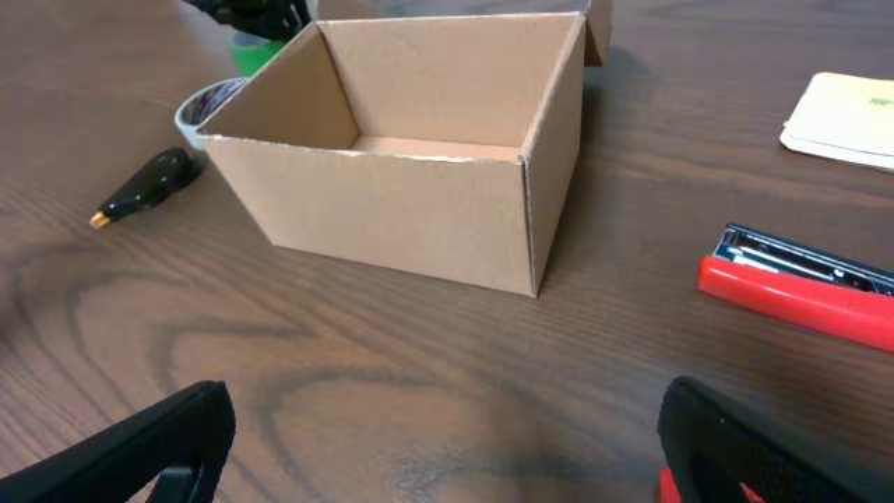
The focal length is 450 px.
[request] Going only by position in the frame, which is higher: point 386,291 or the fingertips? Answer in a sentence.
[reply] Point 386,291 is higher in the frame.
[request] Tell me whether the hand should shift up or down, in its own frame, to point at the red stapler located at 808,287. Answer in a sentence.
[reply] In the end effector's frame, pointing straight at the red stapler located at 808,287 requires the gripper to move down.
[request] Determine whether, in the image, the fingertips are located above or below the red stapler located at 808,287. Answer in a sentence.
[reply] The fingertips appear below the red stapler located at 808,287 in the image.
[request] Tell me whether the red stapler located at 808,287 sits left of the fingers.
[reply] No.
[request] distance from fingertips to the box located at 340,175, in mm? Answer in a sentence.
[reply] The separation between the fingertips and the box located at 340,175 measures 157 mm.
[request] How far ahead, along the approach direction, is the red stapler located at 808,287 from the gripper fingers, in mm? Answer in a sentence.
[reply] To be level with the red stapler located at 808,287, the gripper must still advance 112 mm.
